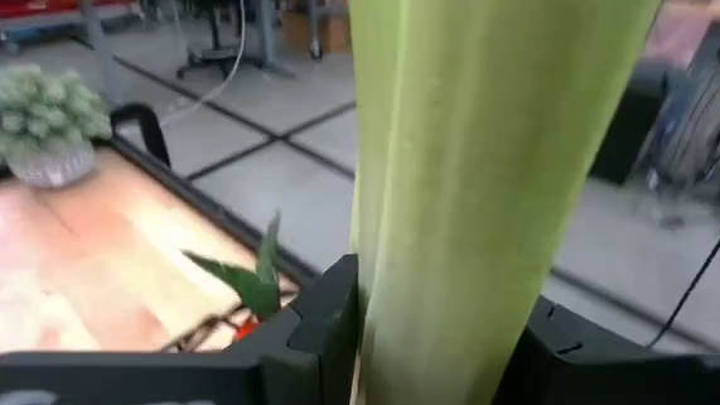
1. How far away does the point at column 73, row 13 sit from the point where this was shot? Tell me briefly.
Looks like 330 cm.
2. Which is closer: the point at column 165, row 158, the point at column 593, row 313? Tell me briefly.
The point at column 165, row 158.
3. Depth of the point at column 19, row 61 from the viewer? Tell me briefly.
303 cm.
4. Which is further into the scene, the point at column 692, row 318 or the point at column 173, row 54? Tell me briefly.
the point at column 173, row 54
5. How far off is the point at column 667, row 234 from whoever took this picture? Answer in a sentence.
It's about 181 cm away.
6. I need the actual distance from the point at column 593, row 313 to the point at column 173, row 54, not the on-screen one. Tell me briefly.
Somewhere around 339 cm.
